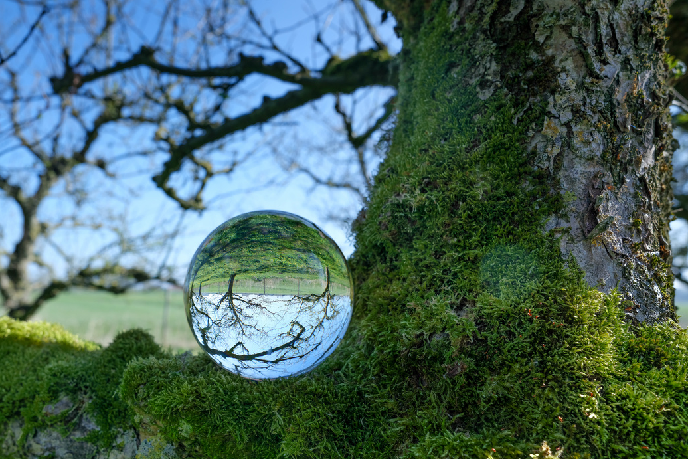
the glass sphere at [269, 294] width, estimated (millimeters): 80
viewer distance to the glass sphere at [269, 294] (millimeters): 245
